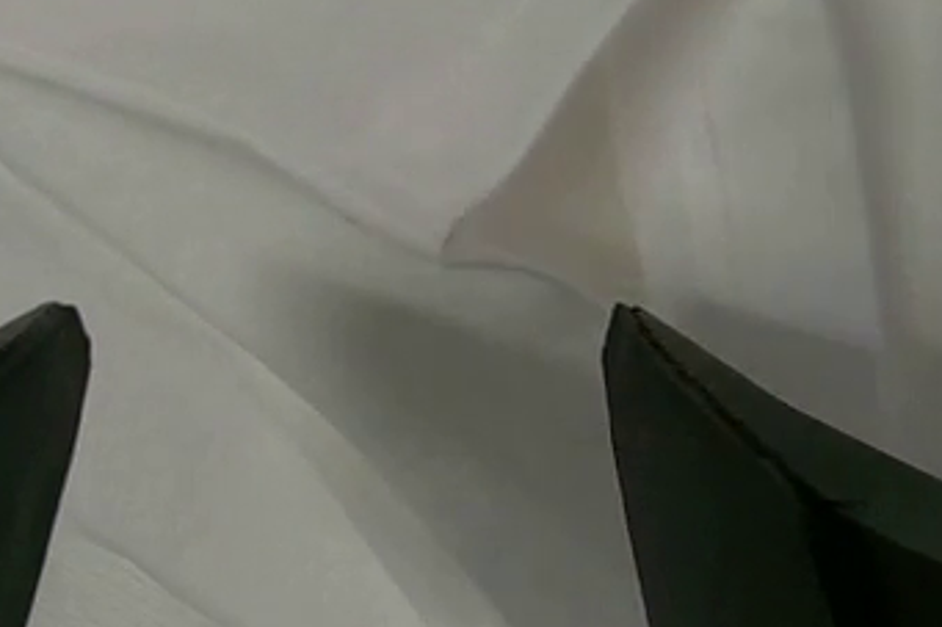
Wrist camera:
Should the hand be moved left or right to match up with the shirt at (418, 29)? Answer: right
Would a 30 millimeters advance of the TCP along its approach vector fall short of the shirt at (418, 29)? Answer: yes
